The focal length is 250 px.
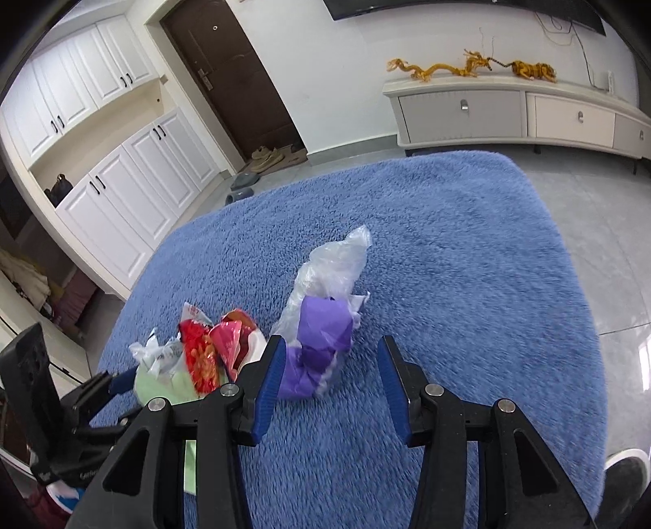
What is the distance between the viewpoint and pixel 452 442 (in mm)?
51

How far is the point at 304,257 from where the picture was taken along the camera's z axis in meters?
0.21

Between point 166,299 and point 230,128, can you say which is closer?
point 166,299

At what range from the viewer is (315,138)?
4.487 ft

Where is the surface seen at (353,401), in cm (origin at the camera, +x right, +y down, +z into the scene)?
(1.2, 6.6, 12.3)

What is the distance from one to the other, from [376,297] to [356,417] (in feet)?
0.25

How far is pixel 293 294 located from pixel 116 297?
2.38 meters

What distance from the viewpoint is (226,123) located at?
1.94 meters

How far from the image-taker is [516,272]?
127 millimetres

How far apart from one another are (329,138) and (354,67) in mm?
482

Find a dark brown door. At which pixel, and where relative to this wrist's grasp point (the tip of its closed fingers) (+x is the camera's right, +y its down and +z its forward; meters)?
[232, 77], offset (-0.851, -1.752, 1.395)

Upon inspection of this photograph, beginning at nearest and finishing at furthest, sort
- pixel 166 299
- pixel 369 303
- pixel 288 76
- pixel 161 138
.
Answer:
pixel 369 303 < pixel 166 299 < pixel 288 76 < pixel 161 138

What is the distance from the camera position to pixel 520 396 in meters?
0.09

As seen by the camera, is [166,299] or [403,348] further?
[166,299]

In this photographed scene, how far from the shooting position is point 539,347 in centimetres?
9.6

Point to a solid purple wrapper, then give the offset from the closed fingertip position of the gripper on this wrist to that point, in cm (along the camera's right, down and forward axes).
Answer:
(322, 346), offset (-0.6, -0.3, -0.9)

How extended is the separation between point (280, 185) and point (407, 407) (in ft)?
5.32

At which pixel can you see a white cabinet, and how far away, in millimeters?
[509, 110], 675 millimeters

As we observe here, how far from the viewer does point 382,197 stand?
0.22 meters

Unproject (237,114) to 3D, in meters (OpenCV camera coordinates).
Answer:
(-0.866, -1.498, 1.845)
